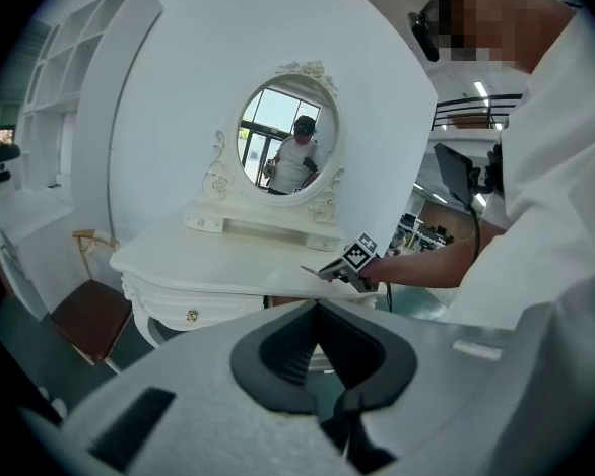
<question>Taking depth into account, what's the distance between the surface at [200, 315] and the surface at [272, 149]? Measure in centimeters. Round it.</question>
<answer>72 cm</answer>
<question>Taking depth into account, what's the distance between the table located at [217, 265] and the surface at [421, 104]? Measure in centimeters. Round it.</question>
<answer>147 cm</answer>
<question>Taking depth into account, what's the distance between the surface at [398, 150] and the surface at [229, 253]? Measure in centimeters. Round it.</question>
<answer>107 cm</answer>
